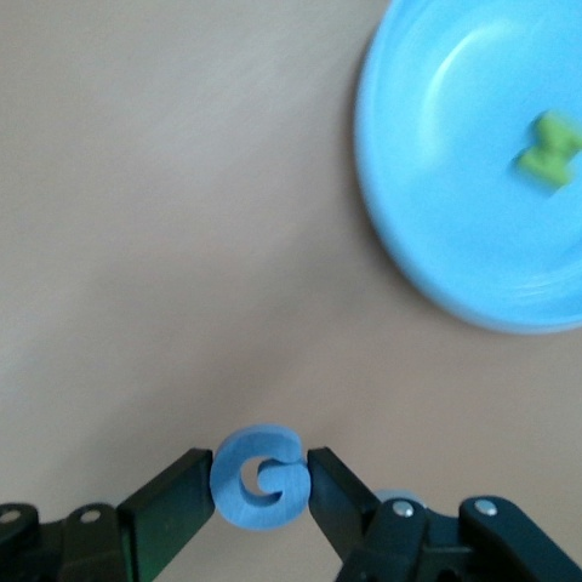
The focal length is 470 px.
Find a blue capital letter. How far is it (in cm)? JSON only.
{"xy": [261, 477], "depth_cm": 14.5}
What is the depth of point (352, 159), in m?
0.230
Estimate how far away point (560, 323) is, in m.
0.235
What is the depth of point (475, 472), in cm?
26.9
